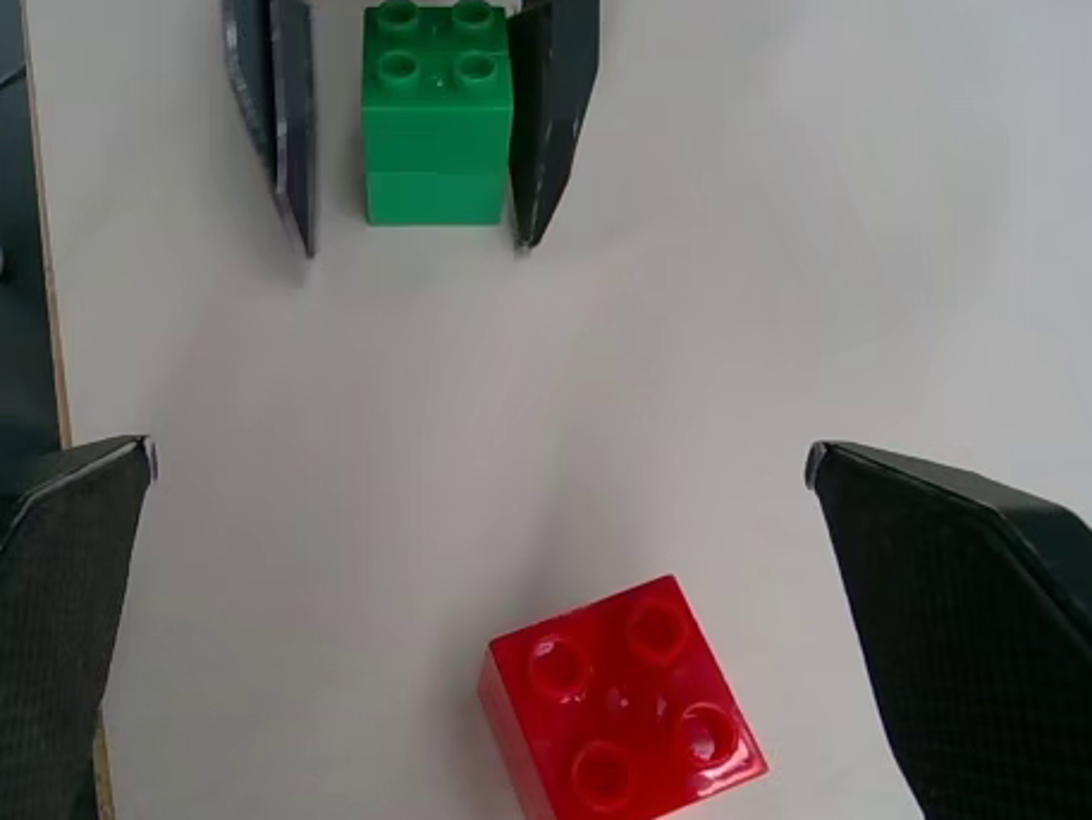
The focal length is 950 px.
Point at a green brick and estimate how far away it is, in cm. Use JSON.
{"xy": [438, 111], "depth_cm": 18.3}
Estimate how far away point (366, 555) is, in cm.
17.8
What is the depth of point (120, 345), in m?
0.202
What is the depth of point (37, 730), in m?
0.070
